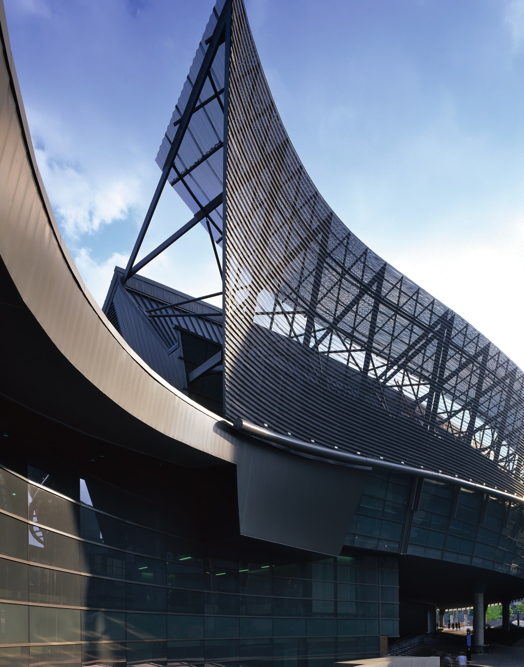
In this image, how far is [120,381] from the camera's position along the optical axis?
44.5ft

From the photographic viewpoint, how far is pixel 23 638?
13330 mm

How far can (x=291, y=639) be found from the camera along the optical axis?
24.6 meters

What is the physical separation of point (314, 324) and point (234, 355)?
6077 mm

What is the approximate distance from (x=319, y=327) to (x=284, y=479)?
676 centimetres

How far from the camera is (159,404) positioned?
614 inches

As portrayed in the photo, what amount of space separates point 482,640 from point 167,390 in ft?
113

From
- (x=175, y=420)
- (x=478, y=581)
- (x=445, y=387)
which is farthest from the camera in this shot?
(x=478, y=581)

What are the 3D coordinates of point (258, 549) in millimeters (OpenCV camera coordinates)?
(-113, 7607, 22980)

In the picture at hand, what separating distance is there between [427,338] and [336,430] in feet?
30.8

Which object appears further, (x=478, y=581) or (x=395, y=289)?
(x=478, y=581)

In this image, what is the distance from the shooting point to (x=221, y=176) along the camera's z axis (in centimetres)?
2994

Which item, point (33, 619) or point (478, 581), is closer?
point (33, 619)

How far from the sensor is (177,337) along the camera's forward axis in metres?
32.2

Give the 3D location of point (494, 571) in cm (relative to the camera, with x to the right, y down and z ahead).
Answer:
(1334, 1371, 3714)

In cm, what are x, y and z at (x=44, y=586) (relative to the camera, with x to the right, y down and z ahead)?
(-475, 552, 1442)

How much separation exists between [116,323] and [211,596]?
16748 millimetres

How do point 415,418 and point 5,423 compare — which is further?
point 415,418

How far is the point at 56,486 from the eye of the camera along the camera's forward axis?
15.4m

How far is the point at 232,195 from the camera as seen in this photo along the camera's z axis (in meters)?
20.7

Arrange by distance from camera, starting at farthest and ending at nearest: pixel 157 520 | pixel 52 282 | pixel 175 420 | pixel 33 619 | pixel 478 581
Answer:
pixel 478 581 > pixel 157 520 > pixel 175 420 > pixel 33 619 > pixel 52 282

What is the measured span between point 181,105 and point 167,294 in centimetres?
1286

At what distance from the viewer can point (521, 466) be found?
123ft
